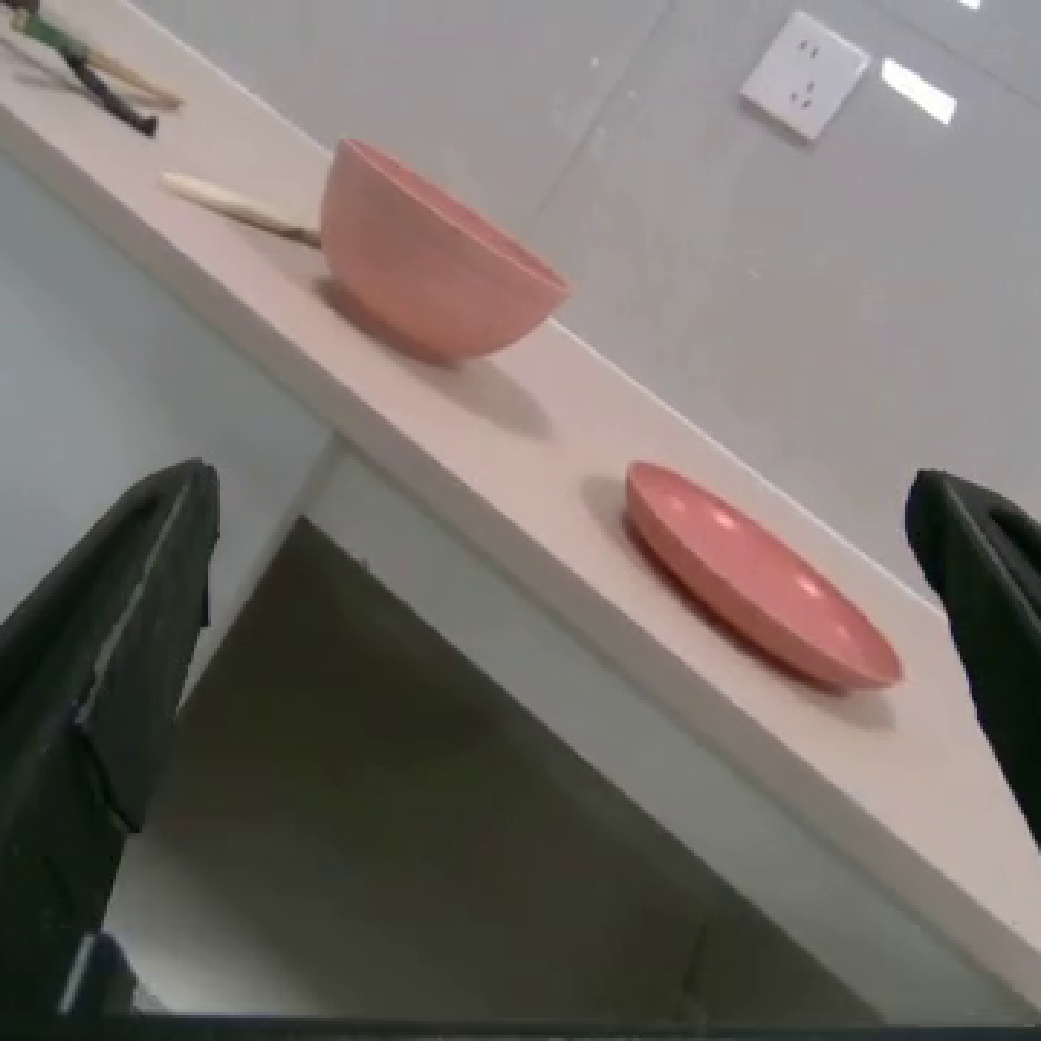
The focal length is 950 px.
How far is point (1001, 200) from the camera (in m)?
0.849
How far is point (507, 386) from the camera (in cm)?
60.8
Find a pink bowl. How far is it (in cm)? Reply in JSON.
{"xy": [438, 255], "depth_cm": 46.6}
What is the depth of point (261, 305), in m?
0.437
